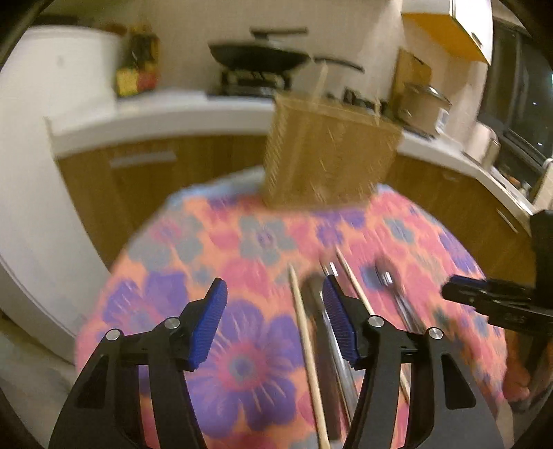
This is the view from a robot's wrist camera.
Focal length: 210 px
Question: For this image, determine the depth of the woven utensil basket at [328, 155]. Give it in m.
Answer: 0.240 meters

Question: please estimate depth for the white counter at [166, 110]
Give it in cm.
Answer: 28.1 centimeters

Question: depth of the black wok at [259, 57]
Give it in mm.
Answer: 417 millimeters

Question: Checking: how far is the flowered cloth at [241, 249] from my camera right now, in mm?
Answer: 228 millimeters

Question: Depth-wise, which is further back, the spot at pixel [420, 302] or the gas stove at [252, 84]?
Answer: the gas stove at [252, 84]

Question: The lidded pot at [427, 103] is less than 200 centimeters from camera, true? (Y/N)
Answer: Y

